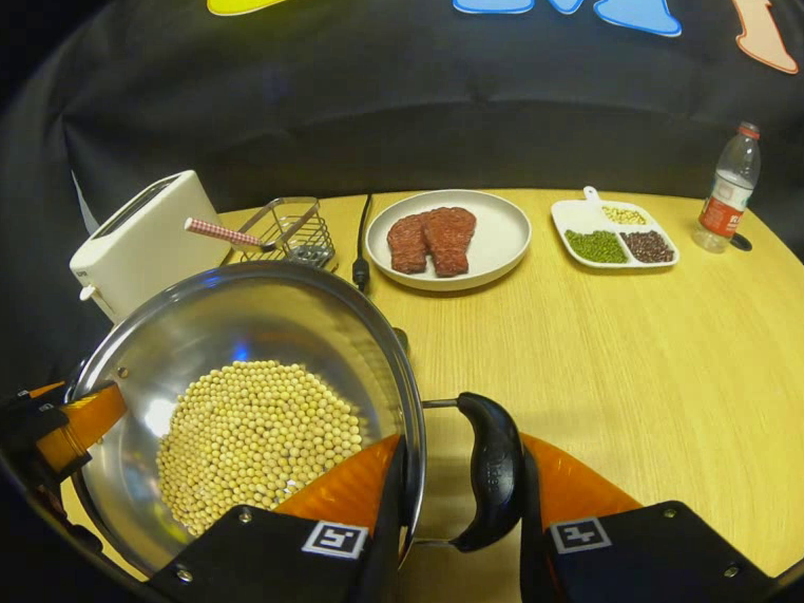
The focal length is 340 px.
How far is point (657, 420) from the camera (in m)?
0.233
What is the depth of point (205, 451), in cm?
16.8
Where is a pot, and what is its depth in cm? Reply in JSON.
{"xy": [259, 309], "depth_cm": 22.1}
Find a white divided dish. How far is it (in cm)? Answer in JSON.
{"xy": [577, 214], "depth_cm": 43.4}
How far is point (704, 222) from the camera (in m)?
0.377
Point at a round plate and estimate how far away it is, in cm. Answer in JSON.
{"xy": [497, 246], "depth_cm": 40.2}
